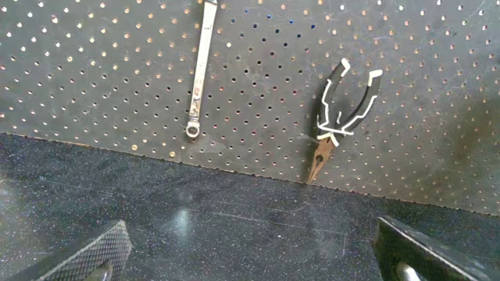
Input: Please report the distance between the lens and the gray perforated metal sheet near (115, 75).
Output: About 12.0 inches.
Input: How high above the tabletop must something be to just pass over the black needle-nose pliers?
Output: About 6.9 inches.
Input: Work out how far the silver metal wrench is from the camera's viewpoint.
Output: About 12.9 inches.
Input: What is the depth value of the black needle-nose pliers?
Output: About 13.2 inches.
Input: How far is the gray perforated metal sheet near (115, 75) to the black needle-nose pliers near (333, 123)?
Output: About 11.1 inches.
